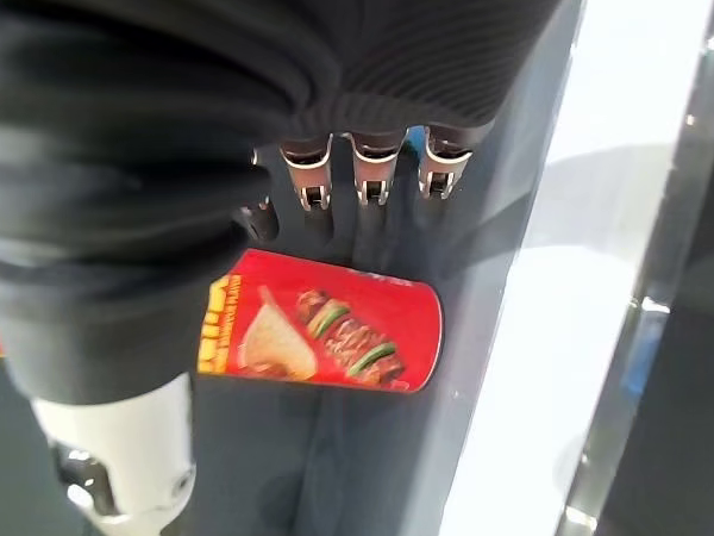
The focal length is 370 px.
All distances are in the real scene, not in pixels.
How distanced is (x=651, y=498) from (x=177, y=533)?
16.5 cm

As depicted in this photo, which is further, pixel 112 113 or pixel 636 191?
pixel 636 191

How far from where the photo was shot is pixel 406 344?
18.7 cm

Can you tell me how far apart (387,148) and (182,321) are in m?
0.091

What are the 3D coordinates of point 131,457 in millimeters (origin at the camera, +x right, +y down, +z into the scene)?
(-38, 32, 60)

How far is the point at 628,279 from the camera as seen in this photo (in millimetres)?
121

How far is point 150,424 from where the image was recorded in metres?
0.060

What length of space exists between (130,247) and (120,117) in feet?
0.051

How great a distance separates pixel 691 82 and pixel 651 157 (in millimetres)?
23

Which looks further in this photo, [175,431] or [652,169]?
[652,169]

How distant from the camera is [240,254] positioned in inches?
2.50

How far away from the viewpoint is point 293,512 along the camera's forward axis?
0.408m

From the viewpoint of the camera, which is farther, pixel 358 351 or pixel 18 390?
pixel 18 390

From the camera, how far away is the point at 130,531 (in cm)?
6.6

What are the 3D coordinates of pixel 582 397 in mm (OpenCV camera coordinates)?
(74, 43, 125)

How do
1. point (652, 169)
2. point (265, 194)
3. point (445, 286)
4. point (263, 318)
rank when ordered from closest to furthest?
point (265, 194), point (652, 169), point (263, 318), point (445, 286)

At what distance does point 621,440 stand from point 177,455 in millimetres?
134

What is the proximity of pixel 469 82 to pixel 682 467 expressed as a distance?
0.544 feet

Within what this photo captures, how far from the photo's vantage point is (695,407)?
0.134 meters

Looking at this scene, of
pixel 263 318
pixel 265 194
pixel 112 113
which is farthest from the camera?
pixel 263 318

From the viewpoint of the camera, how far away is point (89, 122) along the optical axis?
0.130ft

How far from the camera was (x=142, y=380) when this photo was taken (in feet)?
0.184

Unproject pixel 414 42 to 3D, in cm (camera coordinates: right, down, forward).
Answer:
(0.9, -3.7, 6.5)
